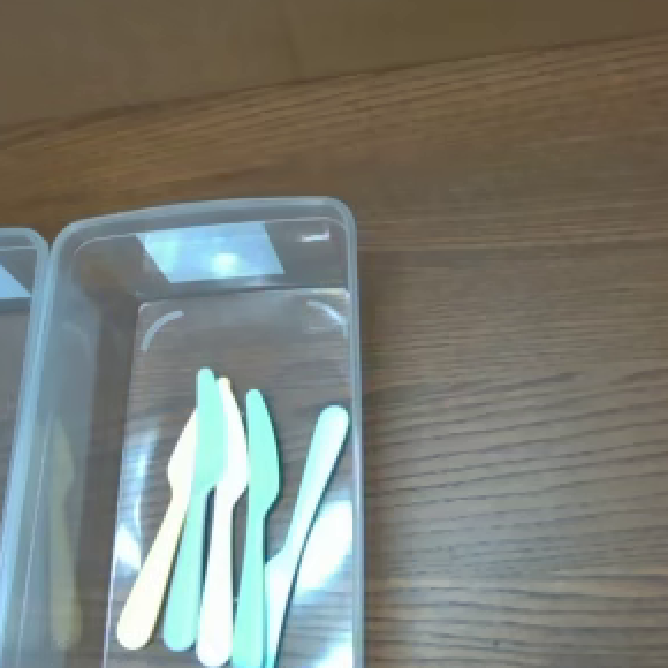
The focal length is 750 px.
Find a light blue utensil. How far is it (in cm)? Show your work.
Position in the image: (183, 604)
Endpoints: (178, 651), (216, 386)
Size in the image = √((216 − 178)² + (651 − 386)²) = 268 px
True size ≈ 16.4 cm
Depth = focal length × true size ÷ size in the image = 750 × 16.4 ÷ 268 = 45.9 cm
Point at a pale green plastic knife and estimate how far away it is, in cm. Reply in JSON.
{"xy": [263, 466], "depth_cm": 47.4}
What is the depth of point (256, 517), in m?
0.464
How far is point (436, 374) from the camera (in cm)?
48.3
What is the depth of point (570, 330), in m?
0.477
